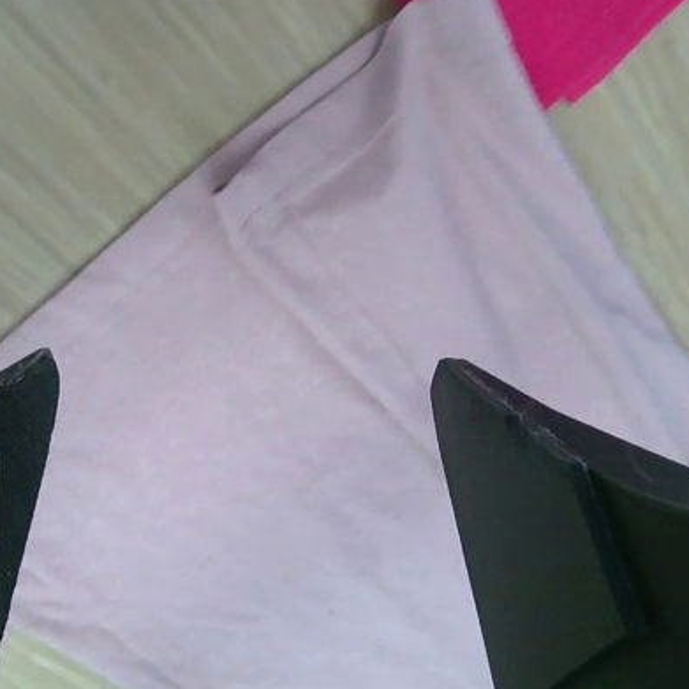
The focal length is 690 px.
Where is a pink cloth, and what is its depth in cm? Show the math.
Position in the image: (242, 540)
Opposite edges: (78, 658), (600, 222)
Apparent span = sqrt((600 - 78)**2 + (658 - 222)**2) = 680 px
Physical span ~ 31.8 cm
Depth = focal length * physical span / apparent span = 690 * 31.8 / 680 = 32.3 cm
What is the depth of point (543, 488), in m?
0.096
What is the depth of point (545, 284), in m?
0.311
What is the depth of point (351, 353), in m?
0.299
